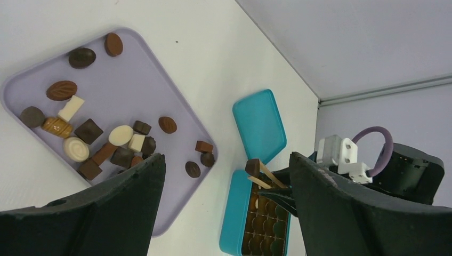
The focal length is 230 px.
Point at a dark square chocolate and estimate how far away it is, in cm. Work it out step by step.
Position in the image: (88, 132)
Endpoints: (81, 138), (95, 124)
Apparent size = sqrt((95 - 81)^2 + (138 - 124)^2) = 20 px
True size: about 2.6 cm
Distance from the camera = focal length * true size / apparent size = 230 * 2.6 / 20 = 29.9 cm
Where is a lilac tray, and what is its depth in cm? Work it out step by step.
Position in the image: (129, 93)
Endpoints: (74, 168), (162, 67)
Apparent size = sqrt((162 - 74)^2 + (168 - 67)^2) = 134 px
True size: about 21.9 cm
Distance from the camera = focal length * true size / apparent size = 230 * 21.9 / 134 = 37.6 cm
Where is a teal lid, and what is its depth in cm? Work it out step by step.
Position in the image: (255, 109)
Endpoints: (250, 95), (271, 159)
Apparent size = sqrt((271 - 250)^2 + (159 - 95)^2) = 67 px
True size: about 19.1 cm
Distance from the camera = focal length * true size / apparent size = 230 * 19.1 / 67 = 65.6 cm
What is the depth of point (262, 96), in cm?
65.6
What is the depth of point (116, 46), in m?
0.360
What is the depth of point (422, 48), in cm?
67.0
